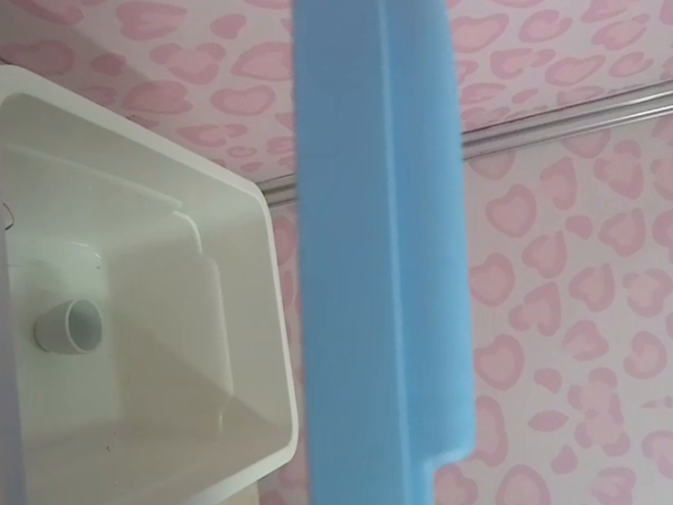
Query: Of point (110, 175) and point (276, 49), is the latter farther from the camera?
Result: Yep
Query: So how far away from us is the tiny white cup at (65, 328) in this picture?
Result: 51.6cm
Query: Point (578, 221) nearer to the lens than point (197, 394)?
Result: Nope
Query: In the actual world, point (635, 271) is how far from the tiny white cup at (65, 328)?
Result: 68.5cm
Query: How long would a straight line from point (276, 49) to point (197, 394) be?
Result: 32.3cm
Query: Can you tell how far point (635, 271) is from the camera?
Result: 79.8cm
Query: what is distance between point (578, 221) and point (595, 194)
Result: 4.2cm
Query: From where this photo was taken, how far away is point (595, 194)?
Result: 82.6cm
